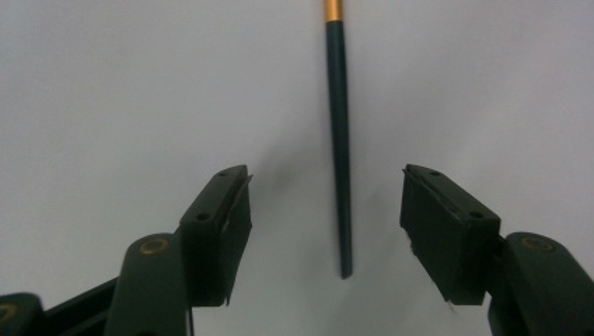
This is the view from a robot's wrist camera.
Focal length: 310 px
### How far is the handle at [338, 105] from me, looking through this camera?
I'd estimate 5.0 inches.

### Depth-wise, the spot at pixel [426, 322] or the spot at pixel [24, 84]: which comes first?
The spot at pixel [24, 84] is in front.

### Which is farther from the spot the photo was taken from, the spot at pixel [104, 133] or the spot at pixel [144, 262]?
My answer is the spot at pixel [104, 133].

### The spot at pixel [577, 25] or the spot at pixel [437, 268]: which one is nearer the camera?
The spot at pixel [437, 268], I think.

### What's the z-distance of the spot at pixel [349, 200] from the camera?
The spot at pixel [349, 200] sits about 5.3 inches away.

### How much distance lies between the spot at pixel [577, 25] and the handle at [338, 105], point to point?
My estimate is 4.2 inches.

